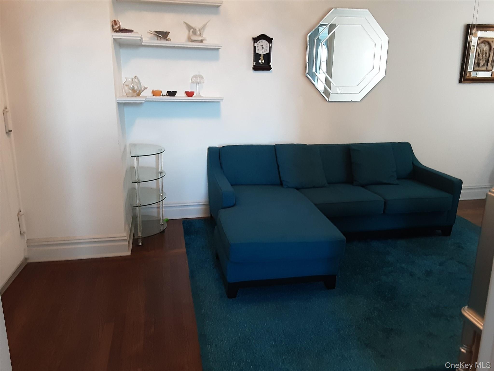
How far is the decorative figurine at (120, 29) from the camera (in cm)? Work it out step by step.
Endpoints: (112, 29), (133, 31)
True span ≈ 18.1 cm
Span in pixels = √((133 - 112)² + (31 - 29)²) = 21 px
Focal length ≈ 400 px
Depth = focal length × true span / span in pixels = 400 × 18.1 / 21 = 344.8 cm
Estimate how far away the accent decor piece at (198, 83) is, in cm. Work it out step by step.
Endpoints: (197, 74), (197, 96)
True span ≈ 22.4 cm
Span in pixels = 96 - 74 = 22 px
Depth = focal length × true span / span in pixels = 400 × 22.4 / 22 = 407.3 cm
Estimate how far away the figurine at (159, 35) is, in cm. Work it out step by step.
Endpoints: (148, 32), (169, 33)
True span ≈ 20.4 cm
Span in pixels = √((169 - 148)² + (33 - 32)²) = 21 px
Depth = focal length × true span / span in pixels = 400 × 20.4 / 21 = 388.6 cm
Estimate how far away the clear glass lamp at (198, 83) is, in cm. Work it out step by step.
Endpoints: (197, 74), (197, 96)
True span ≈ 22.5 cm
Span in pixels = 96 - 74 = 22 px
Depth = focal length × true span / span in pixels = 400 × 22.5 / 22 = 409.1 cm
